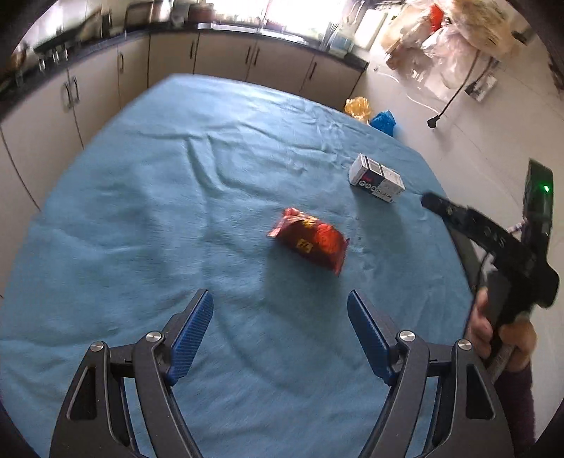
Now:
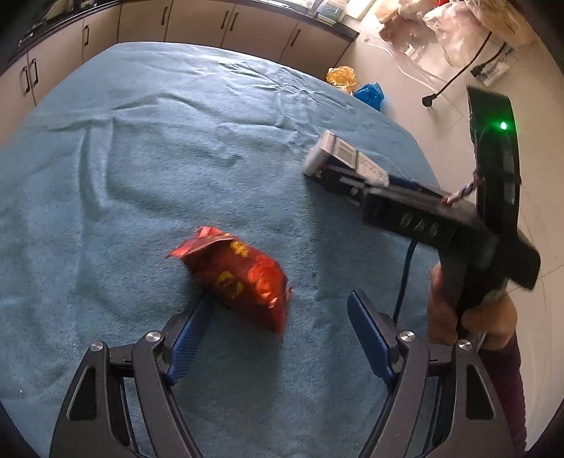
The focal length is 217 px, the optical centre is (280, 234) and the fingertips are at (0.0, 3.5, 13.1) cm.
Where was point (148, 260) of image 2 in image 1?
[261, 222]
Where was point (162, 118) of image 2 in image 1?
[245, 140]
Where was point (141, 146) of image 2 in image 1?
[238, 156]
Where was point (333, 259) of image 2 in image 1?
[370, 231]
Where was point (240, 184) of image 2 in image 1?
[308, 185]
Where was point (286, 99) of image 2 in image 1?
[324, 131]
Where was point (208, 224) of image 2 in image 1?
[293, 206]
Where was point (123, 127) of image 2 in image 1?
[218, 143]
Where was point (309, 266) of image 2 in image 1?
[356, 233]
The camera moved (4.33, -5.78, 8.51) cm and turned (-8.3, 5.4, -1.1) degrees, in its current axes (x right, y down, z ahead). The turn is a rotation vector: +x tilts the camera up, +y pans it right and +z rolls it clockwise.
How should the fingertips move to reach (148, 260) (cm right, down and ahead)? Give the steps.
In image 1: (261, 222)
Lens distortion: too large to triangulate
Depth by eye ≈ 11.4 cm
Right of the camera ≈ -8.0 cm
Down from the camera ≈ 1.6 cm
Offset = (right, down, depth) - fingertips = (-8.0, 1.6, 11.4) - (0.0, 3.5, 13.1) = (-8.0, -1.9, -1.7) cm
Is that point where the fingertips would close? no
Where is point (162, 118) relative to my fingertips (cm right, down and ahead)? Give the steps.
In image 1: (245, 140)
Lens distortion: too large to triangulate
Depth by eye ≈ 16.2 cm
Right of the camera ≈ -11.3 cm
Down from the camera ≈ -11.1 cm
Offset = (right, down, depth) - fingertips = (-11.3, -11.1, 16.2) - (0.0, 3.5, 13.1) = (-11.3, -14.6, 3.1) cm
Is that point where the fingertips would close? no
